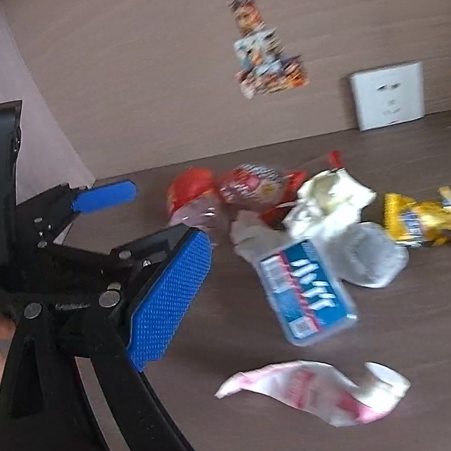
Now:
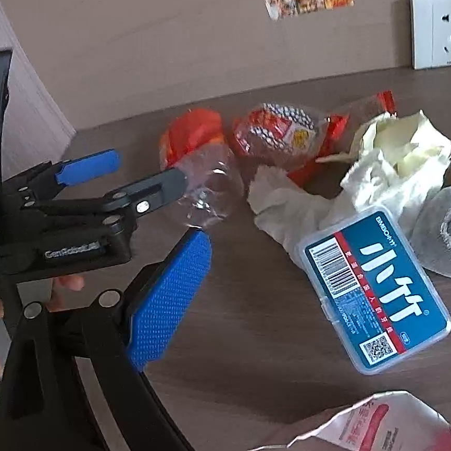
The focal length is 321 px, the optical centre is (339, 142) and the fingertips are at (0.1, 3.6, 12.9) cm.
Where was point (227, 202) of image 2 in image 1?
[216, 235]
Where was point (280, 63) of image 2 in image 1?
[255, 131]
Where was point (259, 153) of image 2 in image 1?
[239, 201]
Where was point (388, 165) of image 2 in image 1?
[316, 208]
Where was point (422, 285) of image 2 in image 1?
[335, 287]
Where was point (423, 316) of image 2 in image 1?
[334, 308]
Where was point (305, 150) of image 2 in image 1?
[271, 198]
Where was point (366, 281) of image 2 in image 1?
[296, 283]
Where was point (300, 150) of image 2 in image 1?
[267, 199]
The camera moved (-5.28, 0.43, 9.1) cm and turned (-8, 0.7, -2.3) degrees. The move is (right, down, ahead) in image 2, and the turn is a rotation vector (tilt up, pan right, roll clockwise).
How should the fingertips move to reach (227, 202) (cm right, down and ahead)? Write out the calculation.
Match in image 1: (216, 235)
Lens distortion: too large to triangulate
Estimated depth ≈ 24.0 cm
Right of the camera ≈ -8.9 cm
Down from the camera ≈ 4.7 cm
From the fingertips = (right, down, depth) - fingertips = (-8.9, 4.7, 24.0) - (0.1, 3.6, 12.9) = (-9.0, 1.1, 11.1) cm
Would closing now pinch that exact spot? no
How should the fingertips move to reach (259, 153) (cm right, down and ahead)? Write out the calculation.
Match in image 1: (239, 201)
Lens distortion: too large to triangulate
Estimated depth ≈ 25.4 cm
Right of the camera = (x - centre x) × depth / focal length = (259 - 339) × 25.4 / 321 = -6.3 cm
Down from the camera = (y - centre y) × depth / focal length = (153 - 142) × 25.4 / 321 = 0.9 cm
From the fingertips = (right, down, depth) - fingertips = (-6.3, 0.9, 25.4) - (0.1, 3.6, 12.9) = (-6.4, -2.7, 12.5) cm
Would closing now pinch that exact spot? no
